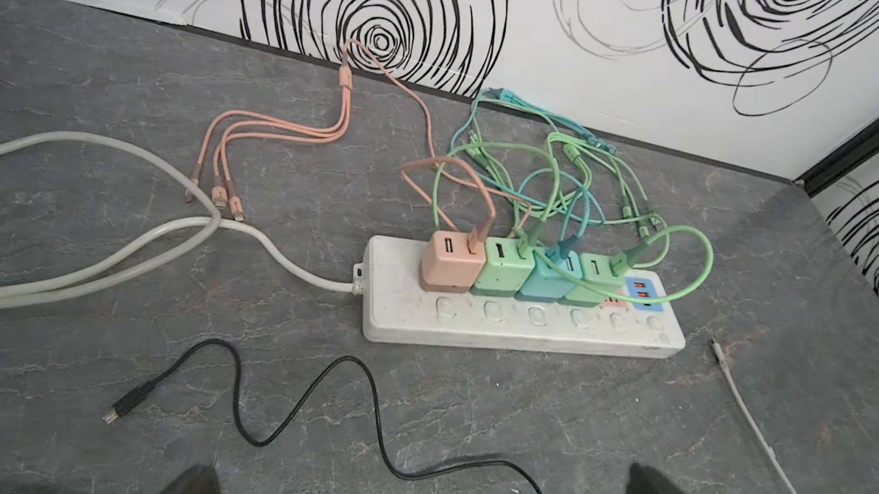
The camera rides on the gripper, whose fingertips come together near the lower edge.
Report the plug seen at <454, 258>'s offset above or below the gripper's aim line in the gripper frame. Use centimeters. 7.0 cm down
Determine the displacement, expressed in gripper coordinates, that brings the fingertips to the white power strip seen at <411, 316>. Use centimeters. 0.5 cm to the left, then 11.4 cm down, then 21.1 cm forward
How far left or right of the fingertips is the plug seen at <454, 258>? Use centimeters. 2.7 cm to the right
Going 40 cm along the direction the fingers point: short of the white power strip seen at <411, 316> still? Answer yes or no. No
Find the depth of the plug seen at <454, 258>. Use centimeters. 31.9 cm
